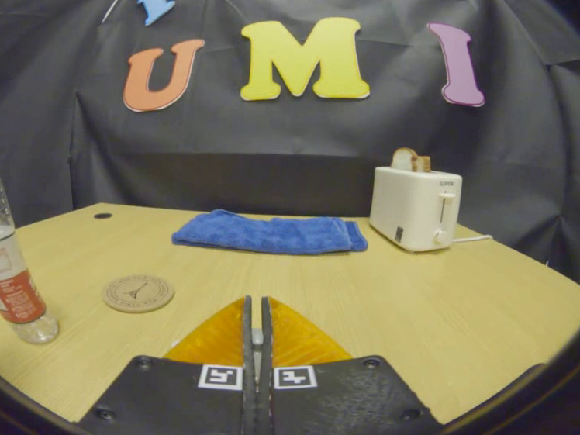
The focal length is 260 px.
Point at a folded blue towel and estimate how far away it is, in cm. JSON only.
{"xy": [268, 232], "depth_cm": 49.9}
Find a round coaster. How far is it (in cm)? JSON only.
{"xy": [138, 292], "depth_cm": 27.3}
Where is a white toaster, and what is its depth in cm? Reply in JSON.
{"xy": [416, 208], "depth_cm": 39.5}
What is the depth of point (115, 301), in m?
0.246
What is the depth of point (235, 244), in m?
0.451
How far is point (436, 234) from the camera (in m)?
0.385
